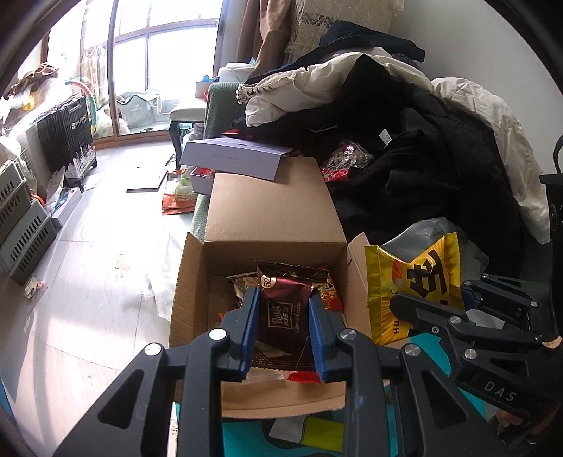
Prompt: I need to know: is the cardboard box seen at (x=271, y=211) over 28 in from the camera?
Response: No.

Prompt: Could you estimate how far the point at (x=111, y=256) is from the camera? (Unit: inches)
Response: About 30.2 in.

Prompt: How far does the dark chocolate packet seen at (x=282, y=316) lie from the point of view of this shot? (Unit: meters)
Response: About 0.110 m.

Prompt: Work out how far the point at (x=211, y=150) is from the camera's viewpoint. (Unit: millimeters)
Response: About 418 mm.

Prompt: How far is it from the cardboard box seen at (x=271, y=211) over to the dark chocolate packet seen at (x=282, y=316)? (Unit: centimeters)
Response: About 26.6 cm.

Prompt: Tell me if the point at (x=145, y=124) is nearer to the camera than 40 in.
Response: No.

